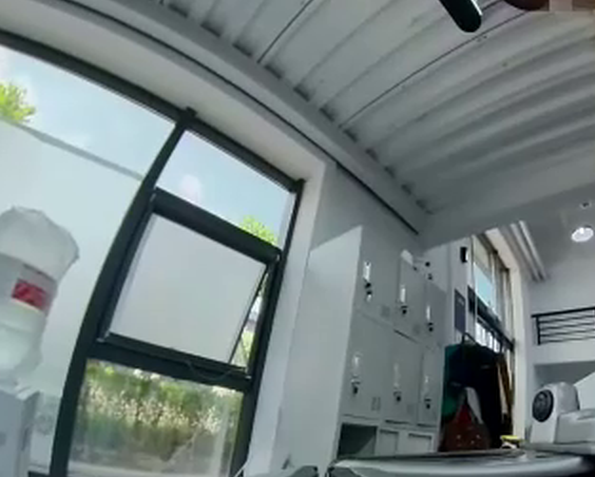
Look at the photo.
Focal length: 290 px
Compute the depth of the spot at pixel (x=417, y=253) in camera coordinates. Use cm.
266.0 cm
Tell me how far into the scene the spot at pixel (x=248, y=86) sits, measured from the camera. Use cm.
190.5 cm
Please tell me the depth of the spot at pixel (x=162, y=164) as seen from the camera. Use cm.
170.9 cm
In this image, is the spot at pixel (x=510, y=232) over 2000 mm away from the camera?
yes
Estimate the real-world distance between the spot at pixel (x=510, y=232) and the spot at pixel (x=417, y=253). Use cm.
353.6 cm
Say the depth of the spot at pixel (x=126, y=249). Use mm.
1418 mm
